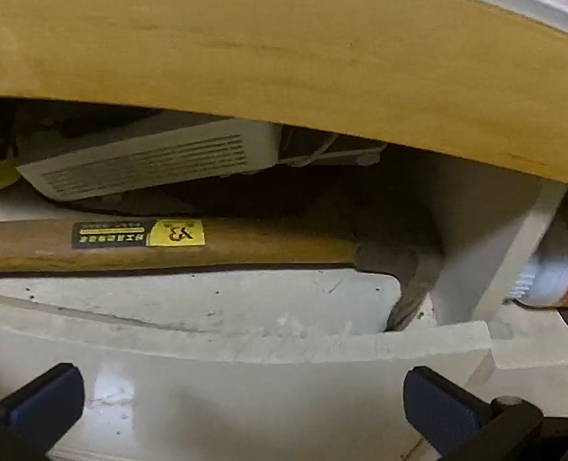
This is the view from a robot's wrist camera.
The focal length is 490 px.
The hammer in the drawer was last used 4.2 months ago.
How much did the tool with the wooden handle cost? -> Can't tell from the photo.
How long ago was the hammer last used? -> The hammer was last used 4.2 months ago.
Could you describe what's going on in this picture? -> A white drawer is pulled open beneath a light wood-coloured surface, and a hammer with a wooden handle and a black and yellow label lies inside. Behind it is a pale box with vent slots, and part of a cylindrical item shows beyond a divider on the right. Two dark gripper fingers reach in at the bottom corners.
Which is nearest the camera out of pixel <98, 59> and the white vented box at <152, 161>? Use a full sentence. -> Of pixel <98, 59> and the white vented box at <152, 161>, nearest the camera position is pixel <98, 59>.
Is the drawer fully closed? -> No, it's open.
